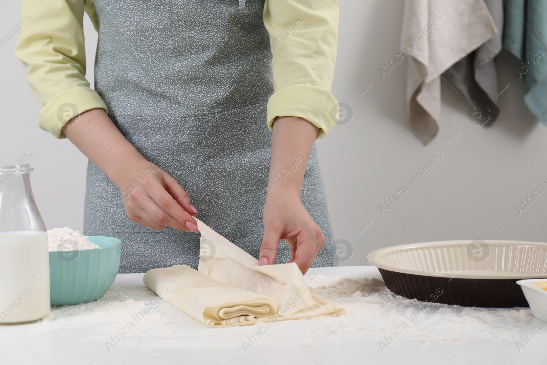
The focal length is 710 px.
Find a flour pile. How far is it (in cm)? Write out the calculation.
Location: (68, 240)
Opposite edges: (48, 237), (100, 247)
Size in the image = √((100 − 48)² + (247 − 237)²) = 53 px
Physical size ≈ 7.0 cm
Distance = focal length × physical size ÷ size in the image = 710 × 7.0 ÷ 53 = 93.8 cm
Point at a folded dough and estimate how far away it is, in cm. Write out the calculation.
Location: (236, 287)
Opposite edges: (144, 274), (341, 309)
Size in the image = √((341 − 144)² + (309 − 274)²) = 200 px
Physical size ≈ 25.2 cm
Distance = focal length × physical size ÷ size in the image = 710 × 25.2 ÷ 200 = 89.5 cm
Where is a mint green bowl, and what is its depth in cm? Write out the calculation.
Location: (83, 272)
Opposite edges: (50, 295), (121, 246)
Size in the image = √((121 − 50)² + (295 − 246)²) = 86 px
Physical size ≈ 11.0 cm
Distance = focal length × physical size ÷ size in the image = 710 × 11.0 ÷ 86 = 90.8 cm
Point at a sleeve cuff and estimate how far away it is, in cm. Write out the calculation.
Location: (305, 106)
Opposite edges: (268, 100), (337, 112)
Size in the image = √((337 − 268)² + (112 − 100)²) = 70 px
Physical size ≈ 10.9 cm
Distance = focal length × physical size ÷ size in the image = 710 × 10.9 ÷ 70 = 110.6 cm
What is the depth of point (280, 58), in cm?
114.7
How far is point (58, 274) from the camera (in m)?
0.890
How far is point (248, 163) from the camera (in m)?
1.245
